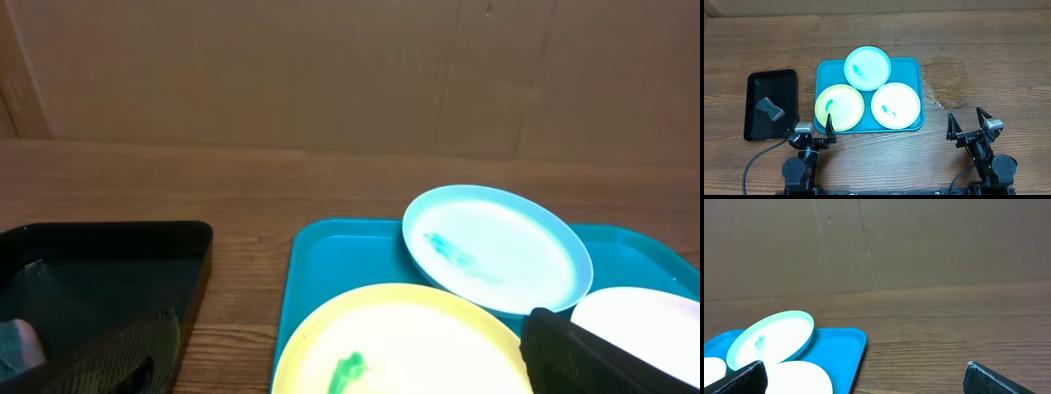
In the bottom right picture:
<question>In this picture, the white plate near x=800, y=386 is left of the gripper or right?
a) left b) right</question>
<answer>a</answer>
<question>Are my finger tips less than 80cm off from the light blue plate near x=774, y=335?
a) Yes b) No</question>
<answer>a</answer>
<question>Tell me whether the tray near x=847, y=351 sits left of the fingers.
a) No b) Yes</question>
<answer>b</answer>
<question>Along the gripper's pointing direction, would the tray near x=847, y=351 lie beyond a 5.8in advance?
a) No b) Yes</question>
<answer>b</answer>
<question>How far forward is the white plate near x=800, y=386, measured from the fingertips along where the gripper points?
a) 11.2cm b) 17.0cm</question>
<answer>b</answer>
